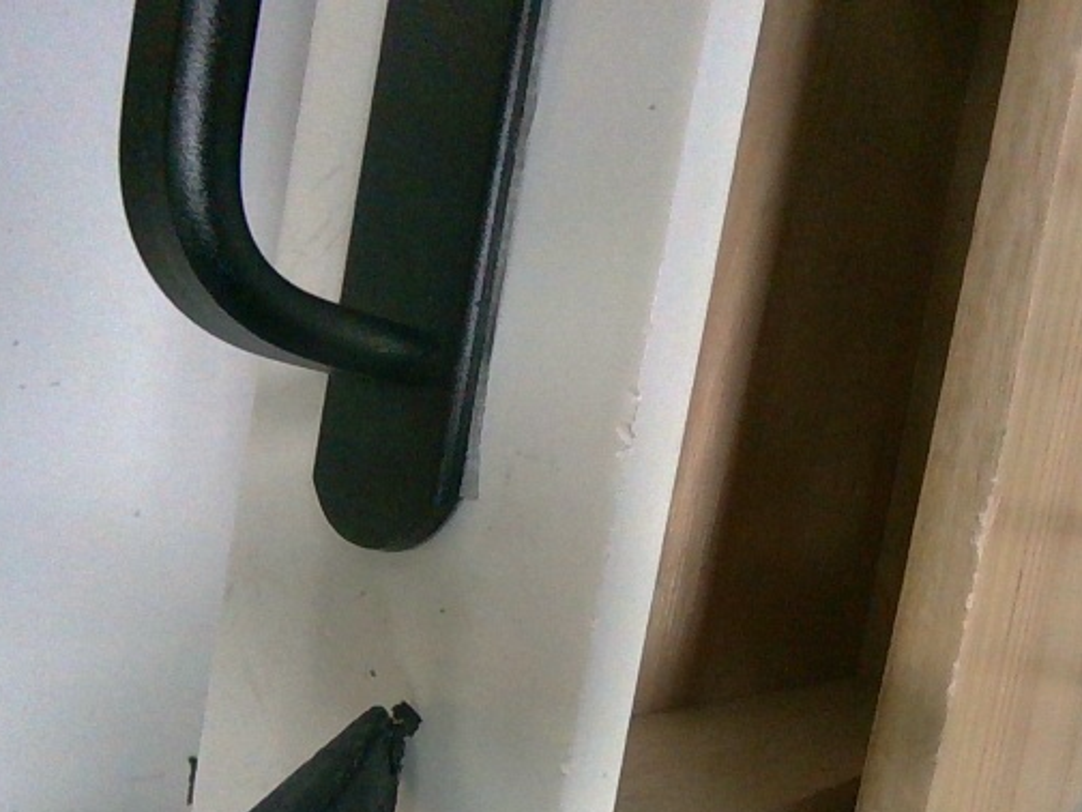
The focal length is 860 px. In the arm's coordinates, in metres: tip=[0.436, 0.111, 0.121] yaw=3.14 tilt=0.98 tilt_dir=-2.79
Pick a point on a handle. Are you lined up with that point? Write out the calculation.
Handle: pixel (423, 267)
Where the gripper would land if lowered straight down: (38, 499)
Gap right in the image ≈ -0.009 m (measured parallel to the ground, though from here the point appears right of the landing spot)
Gap up in the image ≈ 0.050 m
Image right, in the arm's axes = (cos(yaw), sin(yaw)) = (cos(3.14), sin(3.14)) = (-1.000, 0.002)
Image up, in the arm's axes = (-sin(yaw), cos(yaw)) = (-0.002, -1.000)
Move = gap right * image right + gap up * image up = -0.009 * (-1.000, 0.002) + 0.050 * (-0.002, -1.000) = (0.009, -0.050) m
Goal = tip + move = (0.436, 0.111) + (0.009, -0.050) = (0.445, 0.061) m
Length of the move = sqrt(0.009^2 + (-0.050)^2) = 0.051 m
Lined up (within 0.02 m)? 0.051 >= 0.02, so no
